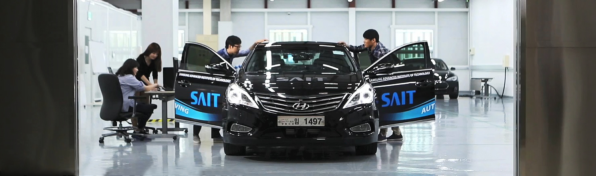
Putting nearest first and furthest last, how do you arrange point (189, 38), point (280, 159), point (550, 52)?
point (550, 52) → point (280, 159) → point (189, 38)

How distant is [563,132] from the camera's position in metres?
4.45

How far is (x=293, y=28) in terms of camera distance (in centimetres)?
2391

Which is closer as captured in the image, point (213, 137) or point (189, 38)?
point (213, 137)

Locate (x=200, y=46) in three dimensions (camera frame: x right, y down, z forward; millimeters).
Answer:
(-1139, -485, 7898)

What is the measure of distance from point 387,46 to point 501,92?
16.1ft

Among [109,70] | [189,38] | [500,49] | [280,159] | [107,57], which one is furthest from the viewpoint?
[189,38]

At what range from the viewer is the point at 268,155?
6.90m

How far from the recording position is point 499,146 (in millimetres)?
7773

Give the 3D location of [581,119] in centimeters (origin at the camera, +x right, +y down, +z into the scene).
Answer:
(188, 21, 445)

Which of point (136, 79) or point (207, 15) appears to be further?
point (207, 15)

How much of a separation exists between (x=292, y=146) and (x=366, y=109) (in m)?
0.76

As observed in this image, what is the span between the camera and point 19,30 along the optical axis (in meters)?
4.61

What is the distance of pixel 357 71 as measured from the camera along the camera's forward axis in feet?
22.7

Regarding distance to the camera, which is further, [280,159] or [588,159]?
[280,159]

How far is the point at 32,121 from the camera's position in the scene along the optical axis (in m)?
4.65

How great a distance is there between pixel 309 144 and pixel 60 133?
2.27 metres

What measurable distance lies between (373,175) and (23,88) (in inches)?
110

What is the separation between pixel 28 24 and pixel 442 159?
4.03m

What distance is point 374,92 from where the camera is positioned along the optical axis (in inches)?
255

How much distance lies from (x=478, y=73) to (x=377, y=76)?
16.1 metres

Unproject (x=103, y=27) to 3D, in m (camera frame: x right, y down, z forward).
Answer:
(-4.70, -1.47, 16.30)

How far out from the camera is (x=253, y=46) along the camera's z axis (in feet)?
25.8
